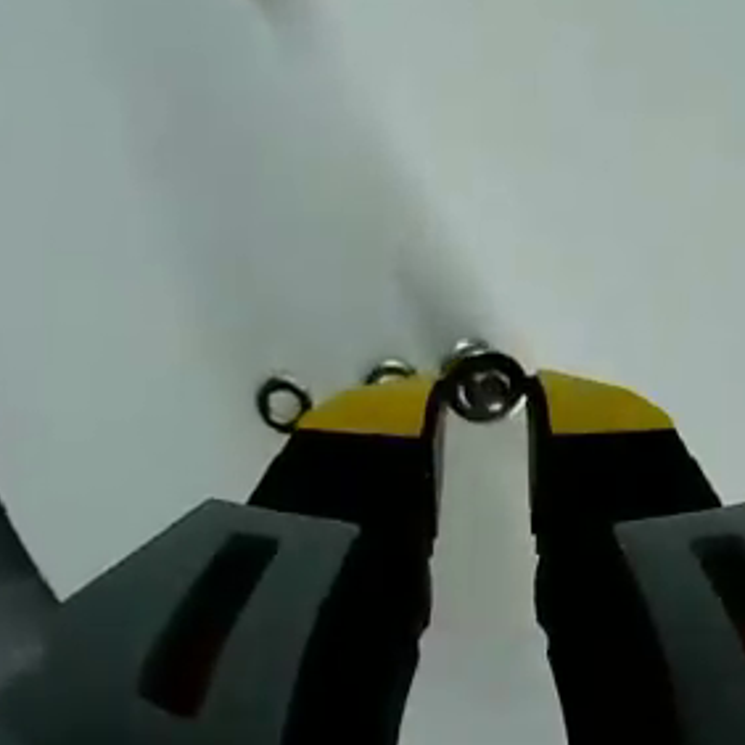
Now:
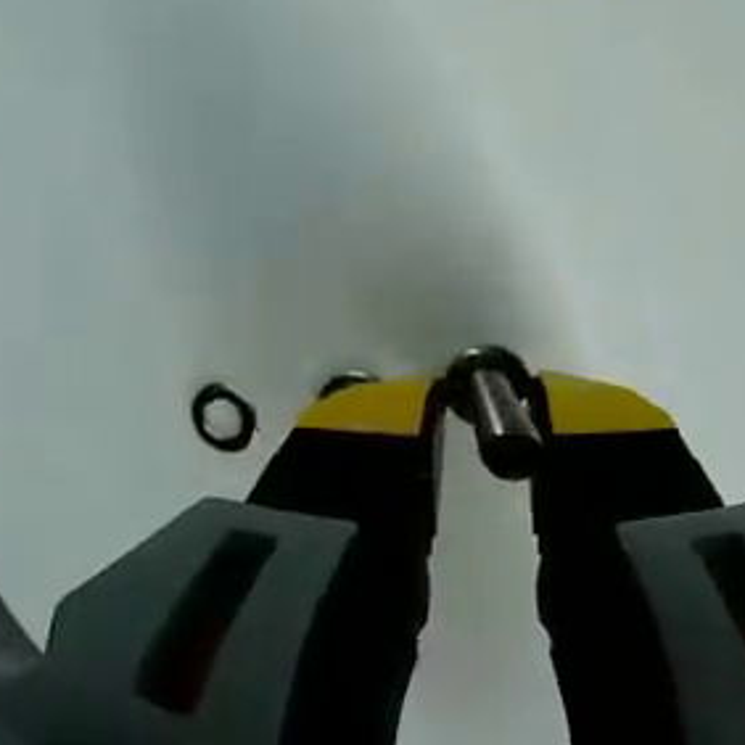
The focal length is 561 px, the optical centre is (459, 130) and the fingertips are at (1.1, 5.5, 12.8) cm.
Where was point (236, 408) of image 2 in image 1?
[295, 397]
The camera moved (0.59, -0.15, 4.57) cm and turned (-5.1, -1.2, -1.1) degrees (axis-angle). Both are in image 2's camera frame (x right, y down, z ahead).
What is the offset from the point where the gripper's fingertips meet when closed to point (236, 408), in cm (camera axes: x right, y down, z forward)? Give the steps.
Same point in image 1: (295, 397)
Lens distortion: too large to triangulate
Depth by eye ≈ 12.5 cm
Right of the camera ≈ -5.8 cm
Down from the camera ≈ 7.3 cm
Offset = (right, down, depth) - fingertips = (-5.8, 7.3, 12.5) - (1.1, 5.5, 12.8) = (-6.9, 1.8, -0.3) cm
Between the fingers? no
